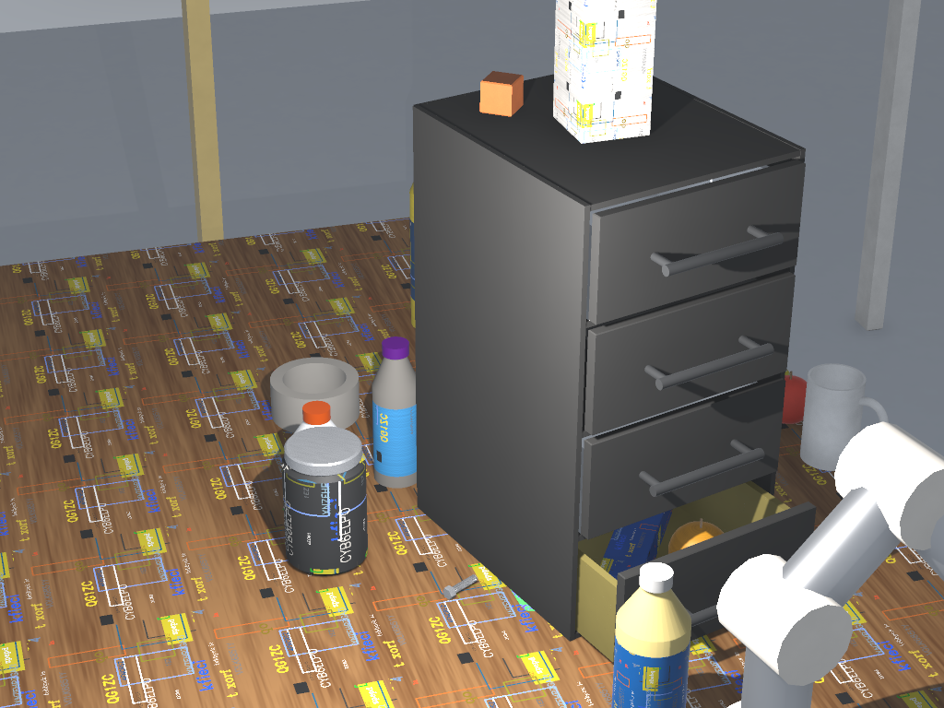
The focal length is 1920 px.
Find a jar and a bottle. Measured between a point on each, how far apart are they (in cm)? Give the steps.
Jar: pixel (324, 501), depth ≈ 196.2 cm
Bottle: pixel (395, 417), depth ≈ 212.2 cm
Difference in the image plane ≈ 10.3 cm
Depth difference = 212.2 - 196.2 = 16.0 cm
Straight-line distance = √(difference in the image plane² + depth difference²) = √(10.3² + 16.0²) = 19.0 cm
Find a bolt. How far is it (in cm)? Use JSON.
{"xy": [454, 589], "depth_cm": 197.2}
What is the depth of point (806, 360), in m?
4.311
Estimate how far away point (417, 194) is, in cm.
194.8
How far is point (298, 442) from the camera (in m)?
1.986
